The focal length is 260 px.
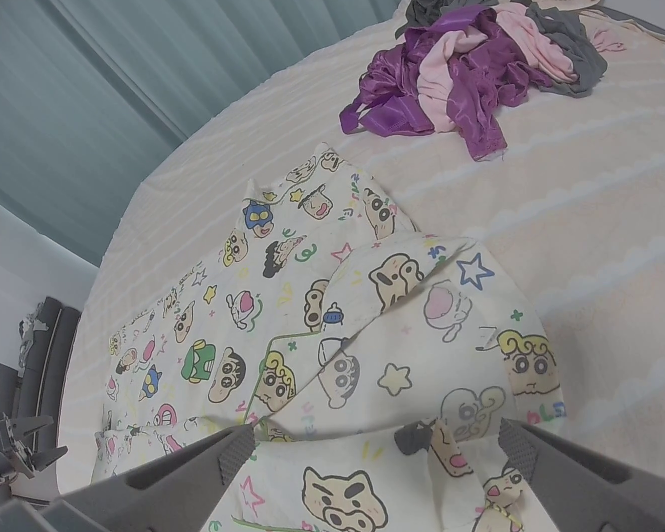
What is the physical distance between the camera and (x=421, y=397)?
0.143 meters

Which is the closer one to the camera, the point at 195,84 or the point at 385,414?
the point at 385,414

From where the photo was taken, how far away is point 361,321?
189mm

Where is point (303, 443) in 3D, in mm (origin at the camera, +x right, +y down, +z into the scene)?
(-20, 106, 136)

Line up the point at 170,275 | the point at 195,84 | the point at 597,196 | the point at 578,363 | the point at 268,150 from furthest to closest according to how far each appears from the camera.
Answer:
1. the point at 195,84
2. the point at 268,150
3. the point at 170,275
4. the point at 597,196
5. the point at 578,363

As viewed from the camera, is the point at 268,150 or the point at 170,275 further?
the point at 268,150

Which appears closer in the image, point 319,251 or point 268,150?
point 319,251

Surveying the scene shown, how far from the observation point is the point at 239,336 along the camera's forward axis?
0.823 ft

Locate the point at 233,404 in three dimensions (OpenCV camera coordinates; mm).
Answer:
(-93, 122, 209)

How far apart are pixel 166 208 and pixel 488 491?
2.731ft

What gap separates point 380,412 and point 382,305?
0.075 metres

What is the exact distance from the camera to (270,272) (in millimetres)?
279

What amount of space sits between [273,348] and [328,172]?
8.59 inches

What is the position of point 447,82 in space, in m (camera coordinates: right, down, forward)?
(0.120, -0.209, 0.242)

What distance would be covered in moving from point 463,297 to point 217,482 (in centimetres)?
17.1

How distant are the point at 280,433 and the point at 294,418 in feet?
0.054

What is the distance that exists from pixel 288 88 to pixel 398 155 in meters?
0.615

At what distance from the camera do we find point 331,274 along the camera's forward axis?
0.235 m

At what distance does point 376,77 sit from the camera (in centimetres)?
35.9

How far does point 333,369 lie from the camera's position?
0.189 meters

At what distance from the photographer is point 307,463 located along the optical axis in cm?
11.8

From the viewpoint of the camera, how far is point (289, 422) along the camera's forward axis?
179 mm

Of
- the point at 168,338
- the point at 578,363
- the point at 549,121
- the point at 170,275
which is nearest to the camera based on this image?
the point at 578,363
